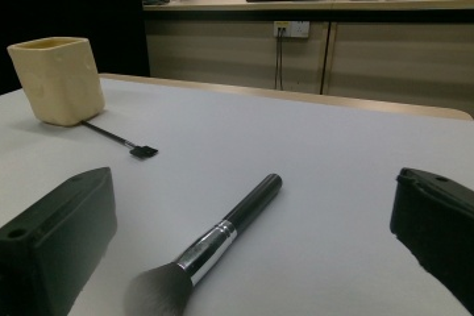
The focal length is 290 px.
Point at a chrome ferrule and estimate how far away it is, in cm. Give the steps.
Position in the image: (198, 260)
Edges: (198, 239), (217, 259)
Span in the image = √((217 - 198)² + (259 - 239)²) = 28 px
Real span ≈ 1.9 cm
Depth = focal length · real span / span in the image = 290 · 1.9 / 28 = 19.7 cm
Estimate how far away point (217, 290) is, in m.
0.183
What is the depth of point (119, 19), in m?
1.268
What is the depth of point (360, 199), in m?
0.251
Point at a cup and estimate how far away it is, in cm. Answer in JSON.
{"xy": [54, 63], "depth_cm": 36.0}
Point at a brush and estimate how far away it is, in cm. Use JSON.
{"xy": [161, 287], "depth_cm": 16.0}
